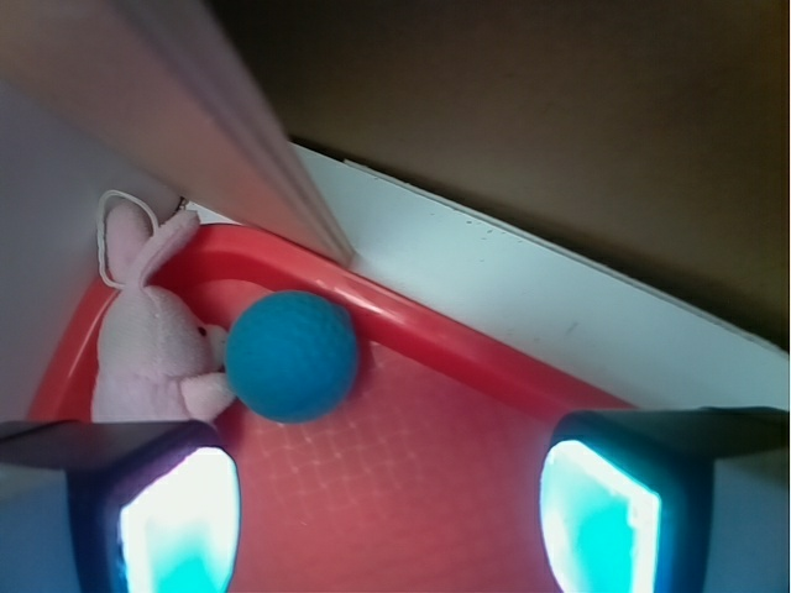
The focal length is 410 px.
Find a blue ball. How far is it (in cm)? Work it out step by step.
Pixel: (292, 345)
Edges: (226, 357), (357, 357)
Apparent size = 357 - 226 = 131 px
Actual size ≈ 4.1 cm
Distance from the camera = focal length · actual size / apparent size = 410 · 4.1 / 131 = 12.8 cm
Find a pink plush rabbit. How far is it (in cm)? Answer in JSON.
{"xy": [161, 357], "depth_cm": 12.6}
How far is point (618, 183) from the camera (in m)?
0.114
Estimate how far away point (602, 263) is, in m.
0.160
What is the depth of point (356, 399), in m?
0.152
